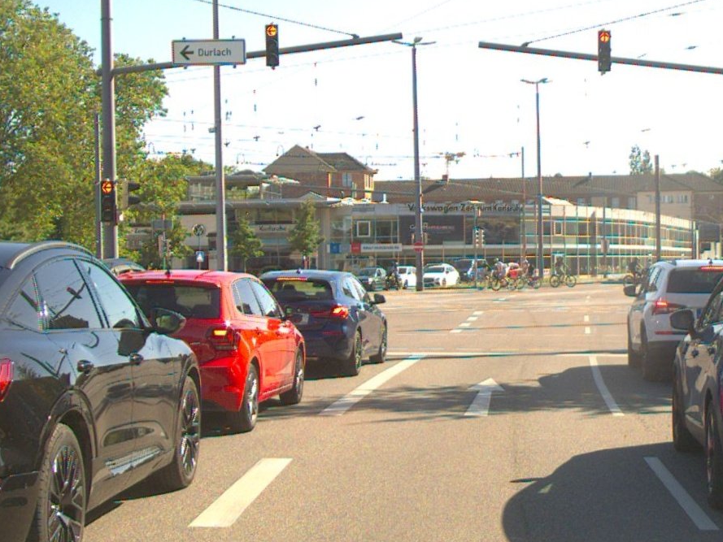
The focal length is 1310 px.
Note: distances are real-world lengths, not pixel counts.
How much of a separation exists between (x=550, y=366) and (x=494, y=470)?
36.4 ft

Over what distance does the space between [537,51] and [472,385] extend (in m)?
11.9

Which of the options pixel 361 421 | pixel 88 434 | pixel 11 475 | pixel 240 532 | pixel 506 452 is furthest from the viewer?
pixel 361 421

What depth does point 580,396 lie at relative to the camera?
619 inches

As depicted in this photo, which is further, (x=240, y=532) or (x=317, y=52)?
(x=317, y=52)

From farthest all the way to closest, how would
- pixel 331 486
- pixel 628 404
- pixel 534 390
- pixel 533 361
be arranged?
1. pixel 533 361
2. pixel 534 390
3. pixel 628 404
4. pixel 331 486

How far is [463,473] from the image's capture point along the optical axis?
31.8ft

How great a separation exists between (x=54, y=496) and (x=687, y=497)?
440cm

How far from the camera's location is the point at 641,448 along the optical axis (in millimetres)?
10978

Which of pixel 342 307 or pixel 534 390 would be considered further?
pixel 342 307

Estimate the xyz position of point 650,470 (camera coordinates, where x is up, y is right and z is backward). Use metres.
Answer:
(-1.45, 2.19, -9.86)

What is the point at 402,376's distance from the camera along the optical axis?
18.5 metres

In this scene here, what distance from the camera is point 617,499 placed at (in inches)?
340

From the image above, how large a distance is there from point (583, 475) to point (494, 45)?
60.9ft

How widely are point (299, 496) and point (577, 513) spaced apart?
1.85 metres

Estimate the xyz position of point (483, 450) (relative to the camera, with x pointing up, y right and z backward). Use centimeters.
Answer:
(-144, 102, -1097)

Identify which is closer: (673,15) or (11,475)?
(11,475)

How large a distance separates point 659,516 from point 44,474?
12.9ft

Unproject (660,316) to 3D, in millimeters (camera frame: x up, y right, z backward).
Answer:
(-586, 4047, -17535)

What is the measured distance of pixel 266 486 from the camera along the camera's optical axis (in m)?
9.19

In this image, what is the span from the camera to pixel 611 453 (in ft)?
35.3

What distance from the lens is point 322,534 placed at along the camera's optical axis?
25.0 feet

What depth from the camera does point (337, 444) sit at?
11285mm
